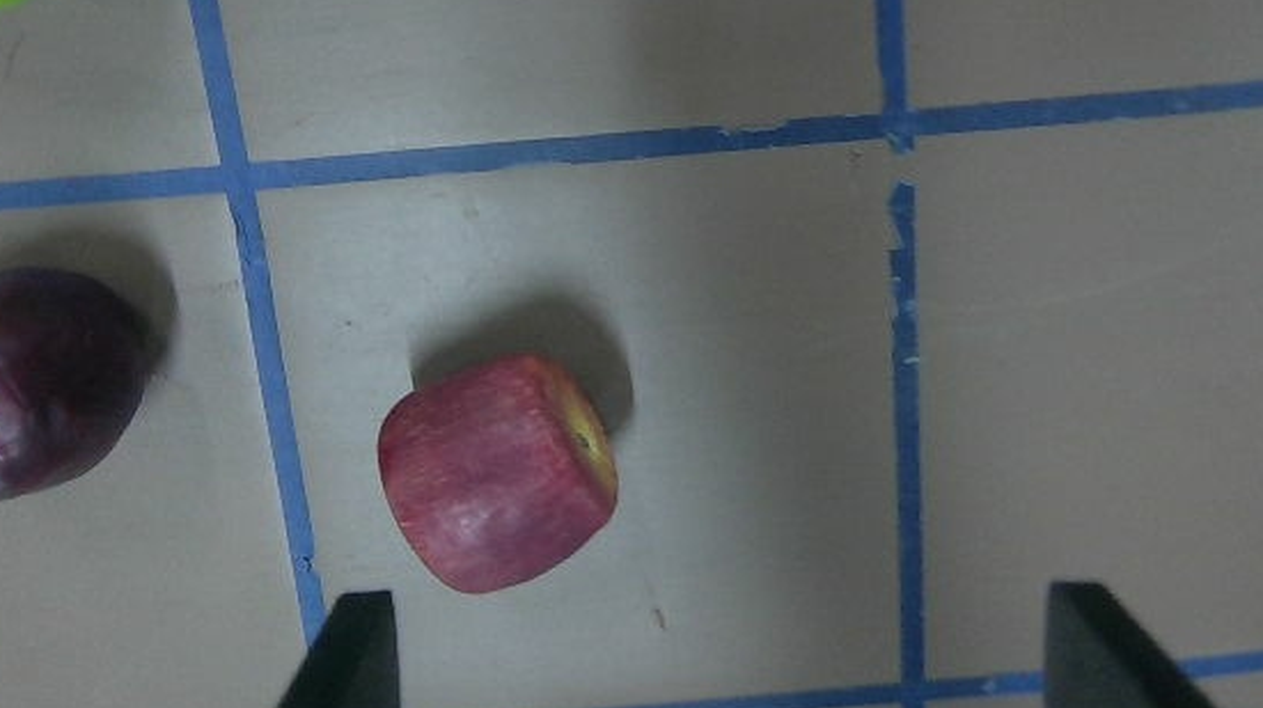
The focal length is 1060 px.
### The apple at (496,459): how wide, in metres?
0.080 m

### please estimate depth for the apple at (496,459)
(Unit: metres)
0.344 m

